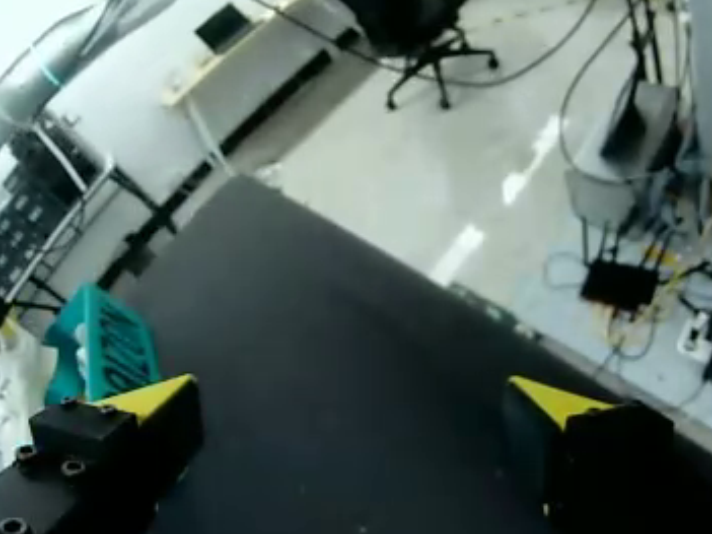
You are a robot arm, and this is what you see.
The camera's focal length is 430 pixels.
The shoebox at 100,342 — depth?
It's about 58cm away.
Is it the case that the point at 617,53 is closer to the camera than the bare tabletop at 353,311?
No
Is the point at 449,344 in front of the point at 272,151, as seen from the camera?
Yes
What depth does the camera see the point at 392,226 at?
Around 177cm.
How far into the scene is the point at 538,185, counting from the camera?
It's 147cm away.
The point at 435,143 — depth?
I'd say 194cm.
